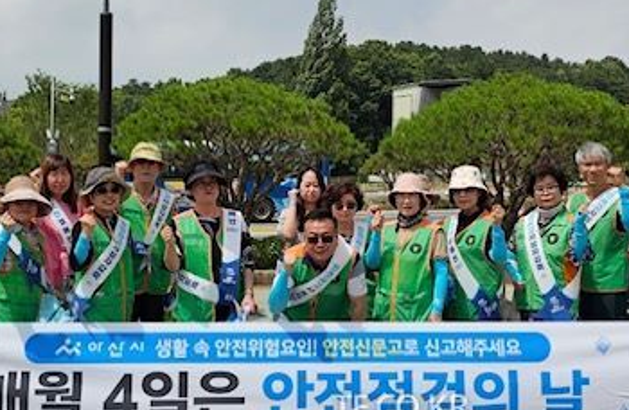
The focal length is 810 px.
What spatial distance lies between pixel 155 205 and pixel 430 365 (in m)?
1.79

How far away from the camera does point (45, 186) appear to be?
16.1ft

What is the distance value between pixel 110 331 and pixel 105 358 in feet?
0.47

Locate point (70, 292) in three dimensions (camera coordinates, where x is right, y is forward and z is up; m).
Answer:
(-1.37, 4.52, -0.49)

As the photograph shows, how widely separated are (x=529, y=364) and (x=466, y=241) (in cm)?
73

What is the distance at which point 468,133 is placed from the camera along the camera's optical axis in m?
11.5

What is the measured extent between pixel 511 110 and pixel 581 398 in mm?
7365

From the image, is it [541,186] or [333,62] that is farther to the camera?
[333,62]

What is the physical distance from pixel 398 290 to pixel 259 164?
25.9 feet

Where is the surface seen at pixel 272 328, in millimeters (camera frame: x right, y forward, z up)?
(-231, 4426, -664)

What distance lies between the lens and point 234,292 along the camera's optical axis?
15.4 ft

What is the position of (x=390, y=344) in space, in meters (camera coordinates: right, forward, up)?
(0.41, 4.45, -0.75)

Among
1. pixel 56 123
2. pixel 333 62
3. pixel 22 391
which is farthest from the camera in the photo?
pixel 333 62

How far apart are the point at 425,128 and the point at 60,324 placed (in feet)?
26.9

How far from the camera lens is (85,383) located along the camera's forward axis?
436 cm

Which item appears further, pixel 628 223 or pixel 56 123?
pixel 56 123

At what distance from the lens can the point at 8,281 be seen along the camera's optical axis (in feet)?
14.3

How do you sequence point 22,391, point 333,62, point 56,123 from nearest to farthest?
1. point 22,391
2. point 56,123
3. point 333,62

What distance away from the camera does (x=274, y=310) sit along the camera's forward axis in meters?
4.37

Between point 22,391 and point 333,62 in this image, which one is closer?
point 22,391

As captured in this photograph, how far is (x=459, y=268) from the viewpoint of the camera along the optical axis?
467 centimetres

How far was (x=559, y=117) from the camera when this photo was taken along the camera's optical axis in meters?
11.3

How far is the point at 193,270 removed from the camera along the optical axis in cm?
454
